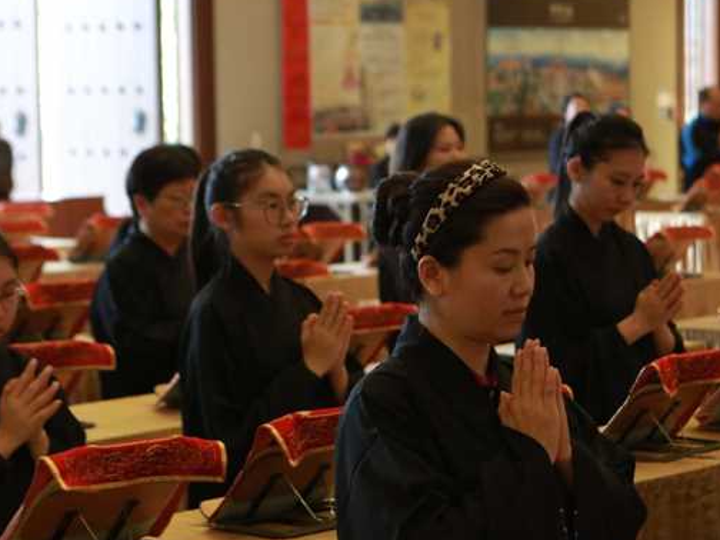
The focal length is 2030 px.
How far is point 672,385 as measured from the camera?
14.0ft

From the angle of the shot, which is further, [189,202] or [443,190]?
[189,202]

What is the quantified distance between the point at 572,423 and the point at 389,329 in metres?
2.25

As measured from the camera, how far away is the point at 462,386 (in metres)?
2.83

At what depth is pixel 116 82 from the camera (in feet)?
47.6

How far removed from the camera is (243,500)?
3716 mm

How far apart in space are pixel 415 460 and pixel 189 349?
195 centimetres

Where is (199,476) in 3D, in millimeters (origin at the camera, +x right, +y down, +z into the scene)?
(-274, 352, 3461)

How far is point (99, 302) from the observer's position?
6.27 m

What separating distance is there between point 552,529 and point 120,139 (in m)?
12.0

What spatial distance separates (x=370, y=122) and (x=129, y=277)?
395 inches

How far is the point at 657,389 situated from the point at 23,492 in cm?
133

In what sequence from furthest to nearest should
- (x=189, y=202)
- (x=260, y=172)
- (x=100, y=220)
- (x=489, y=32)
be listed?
(x=489, y=32), (x=100, y=220), (x=189, y=202), (x=260, y=172)

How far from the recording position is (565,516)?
2.84 metres

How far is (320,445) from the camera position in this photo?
12.0ft

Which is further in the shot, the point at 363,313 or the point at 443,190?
the point at 363,313

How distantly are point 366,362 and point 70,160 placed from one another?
9808 millimetres

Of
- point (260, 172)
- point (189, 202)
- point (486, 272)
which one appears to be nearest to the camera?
point (486, 272)

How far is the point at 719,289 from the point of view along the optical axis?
8.74m

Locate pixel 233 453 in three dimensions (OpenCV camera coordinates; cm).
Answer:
(-28, 40, 447)

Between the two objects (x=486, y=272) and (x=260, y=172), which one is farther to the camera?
(x=260, y=172)

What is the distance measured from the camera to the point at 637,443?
4.42 m

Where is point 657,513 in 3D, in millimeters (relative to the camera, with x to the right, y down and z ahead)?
(610, 498, 4130)
